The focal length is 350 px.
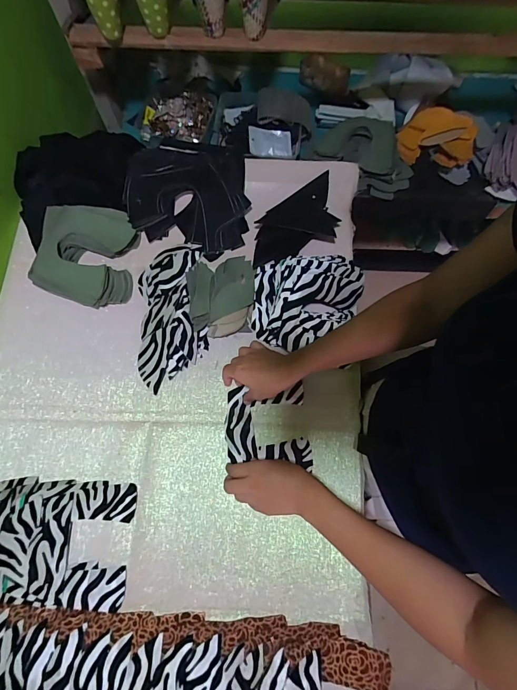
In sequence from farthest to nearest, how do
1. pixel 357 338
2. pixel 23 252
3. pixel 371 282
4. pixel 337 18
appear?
1. pixel 371 282
2. pixel 337 18
3. pixel 23 252
4. pixel 357 338

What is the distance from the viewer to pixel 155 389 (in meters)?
0.556

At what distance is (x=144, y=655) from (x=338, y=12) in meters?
1.174

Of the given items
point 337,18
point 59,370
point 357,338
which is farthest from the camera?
point 337,18

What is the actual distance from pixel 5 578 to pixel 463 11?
4.216 feet

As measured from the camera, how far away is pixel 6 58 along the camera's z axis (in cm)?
64.0

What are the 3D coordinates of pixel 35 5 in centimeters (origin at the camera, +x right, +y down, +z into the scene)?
(-42.7, -64.8, 67.3)

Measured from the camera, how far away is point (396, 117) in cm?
89.5

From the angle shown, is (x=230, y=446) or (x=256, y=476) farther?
(x=230, y=446)

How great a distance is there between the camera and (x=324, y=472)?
0.523 metres

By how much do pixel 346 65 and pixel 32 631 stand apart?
1.315 metres

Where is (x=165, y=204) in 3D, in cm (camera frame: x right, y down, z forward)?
(-17.6, -26.4, 66.4)

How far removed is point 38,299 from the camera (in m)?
0.607

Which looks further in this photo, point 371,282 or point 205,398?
point 371,282

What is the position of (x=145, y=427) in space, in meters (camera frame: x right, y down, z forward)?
(-0.173, 0.127, 0.541)

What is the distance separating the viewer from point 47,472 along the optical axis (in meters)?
0.518

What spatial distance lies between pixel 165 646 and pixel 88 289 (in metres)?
0.522

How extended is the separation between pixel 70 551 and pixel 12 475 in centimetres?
14.2

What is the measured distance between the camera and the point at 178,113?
0.822 metres

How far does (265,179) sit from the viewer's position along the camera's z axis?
67.9 cm

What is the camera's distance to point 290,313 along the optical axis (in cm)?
55.7

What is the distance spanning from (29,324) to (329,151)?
2.420 feet

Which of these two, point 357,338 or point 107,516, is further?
point 107,516
